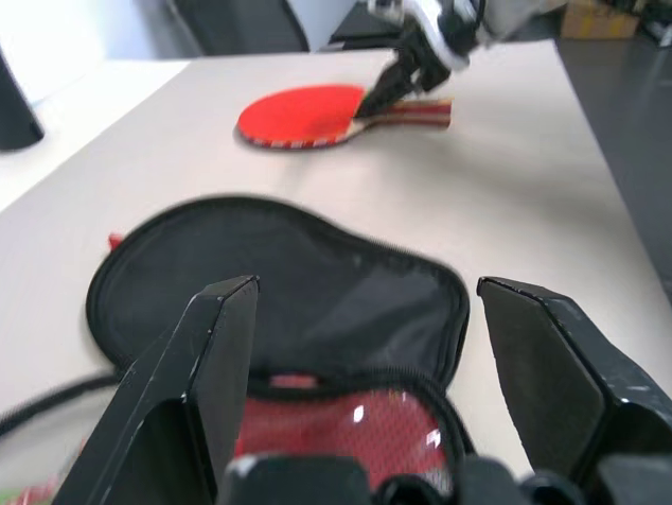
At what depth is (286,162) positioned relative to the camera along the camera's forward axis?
0.423m

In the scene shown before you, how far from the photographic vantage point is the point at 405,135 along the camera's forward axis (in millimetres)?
436

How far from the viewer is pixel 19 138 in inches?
20.71

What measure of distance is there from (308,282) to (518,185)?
0.665ft

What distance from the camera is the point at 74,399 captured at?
0.805 feet

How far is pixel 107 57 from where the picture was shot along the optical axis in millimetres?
802

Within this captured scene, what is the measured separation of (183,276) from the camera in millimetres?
311

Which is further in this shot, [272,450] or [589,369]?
[272,450]

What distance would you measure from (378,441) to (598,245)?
0.215 m

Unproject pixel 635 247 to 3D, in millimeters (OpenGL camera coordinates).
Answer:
(212, 3, -292)

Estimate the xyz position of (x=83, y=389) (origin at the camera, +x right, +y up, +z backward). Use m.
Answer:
(-0.147, -0.080, -0.240)

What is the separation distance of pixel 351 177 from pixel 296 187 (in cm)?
5.2

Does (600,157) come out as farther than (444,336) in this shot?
Yes

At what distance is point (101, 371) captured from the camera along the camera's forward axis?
259 millimetres

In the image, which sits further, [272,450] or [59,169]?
[59,169]

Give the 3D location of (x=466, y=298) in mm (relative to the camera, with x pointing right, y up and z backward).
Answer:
(82, -29, -262)

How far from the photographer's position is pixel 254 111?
1.644ft

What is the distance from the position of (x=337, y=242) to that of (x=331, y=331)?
81 millimetres

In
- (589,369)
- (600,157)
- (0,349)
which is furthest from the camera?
(600,157)

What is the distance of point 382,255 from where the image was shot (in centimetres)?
30.4

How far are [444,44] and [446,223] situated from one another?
0.170 m

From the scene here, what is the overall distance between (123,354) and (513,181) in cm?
33.0

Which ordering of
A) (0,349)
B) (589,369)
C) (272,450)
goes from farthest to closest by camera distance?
(0,349) → (272,450) → (589,369)
